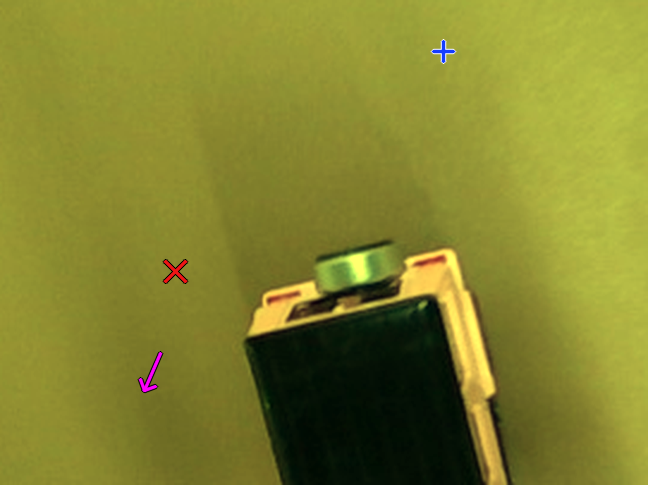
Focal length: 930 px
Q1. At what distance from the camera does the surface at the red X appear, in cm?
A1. I'd say 25.4 centimeters.

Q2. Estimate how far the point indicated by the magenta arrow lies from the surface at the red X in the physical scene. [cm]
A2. Looks like 3.4 centimeters.

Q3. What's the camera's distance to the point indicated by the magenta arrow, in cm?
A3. Depth: 25.7 centimeters.

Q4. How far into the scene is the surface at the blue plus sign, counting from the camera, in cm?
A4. Approximately 24.1 centimeters.

